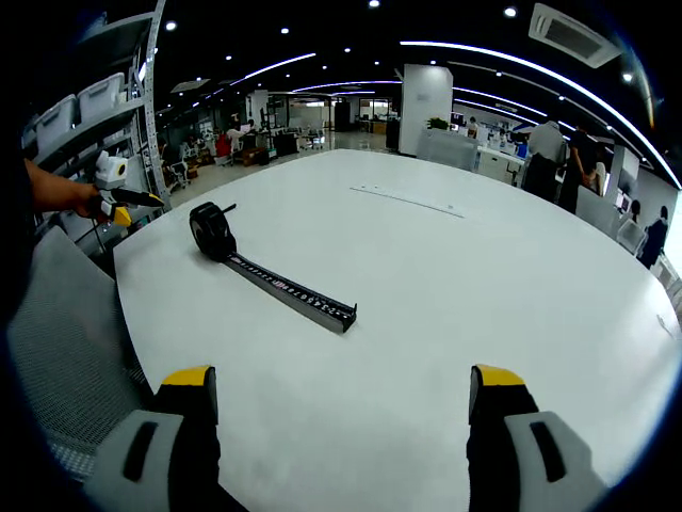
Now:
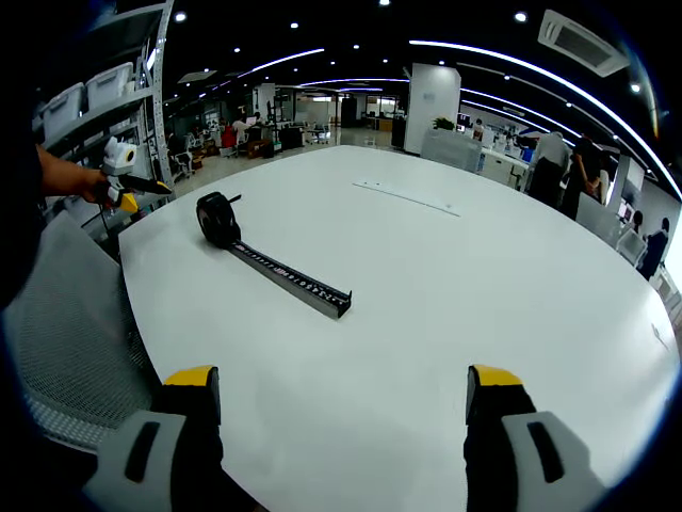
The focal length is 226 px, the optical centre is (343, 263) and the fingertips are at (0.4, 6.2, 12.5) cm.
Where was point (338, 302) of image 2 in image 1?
[342, 316]
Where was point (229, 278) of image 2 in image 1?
[226, 293]
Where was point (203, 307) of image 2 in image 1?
[199, 325]
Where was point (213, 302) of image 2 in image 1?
[210, 319]
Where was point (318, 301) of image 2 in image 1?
[321, 315]
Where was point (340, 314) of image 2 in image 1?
[345, 329]
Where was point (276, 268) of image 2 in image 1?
[275, 281]
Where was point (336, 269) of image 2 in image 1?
[338, 279]
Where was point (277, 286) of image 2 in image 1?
[277, 300]
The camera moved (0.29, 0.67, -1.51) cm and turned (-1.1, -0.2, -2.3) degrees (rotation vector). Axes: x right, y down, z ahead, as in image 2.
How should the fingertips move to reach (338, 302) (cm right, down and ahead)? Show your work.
Same point in image 1: (342, 316)
Lens distortion: small
With the camera's turn undone = (342, 316) rotated by (1.1, 0.2, 2.3) degrees = (341, 311)
Parallax in y = 311 - 302 = 9 px, too small to triangulate
Depth ≈ 24.0 cm
Right of the camera = (x - centre x) × depth / focal length = (338 - 343) × 24.0 / 226 = -0.5 cm
Down from the camera = (y - centre y) × depth / focal length = (302 - 263) × 24.0 / 226 = 4.1 cm
Offset = (right, down, depth) - fingertips = (-0.5, 4.1, 24.0) - (0.4, 6.2, 12.5) = (-0.9, -2.1, 11.5) cm
Between the fingers? no
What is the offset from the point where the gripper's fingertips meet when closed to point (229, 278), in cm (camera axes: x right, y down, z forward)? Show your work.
Same point in image 1: (226, 293)
Lens distortion: small
With the camera's turn undone = (226, 293) rotated by (1.1, 0.2, 2.3) degrees = (226, 284)
Parallax in y = 284 - 278 = 6 px, too small to triangulate
Depth ≈ 28.3 cm
Right of the camera ≈ -15.6 cm
Down from the camera ≈ 2.2 cm
Offset = (right, down, depth) - fingertips = (-15.6, 2.2, 28.3) - (0.4, 6.2, 12.5) = (-16.0, -4.0, 15.8) cm
Between the fingers? no
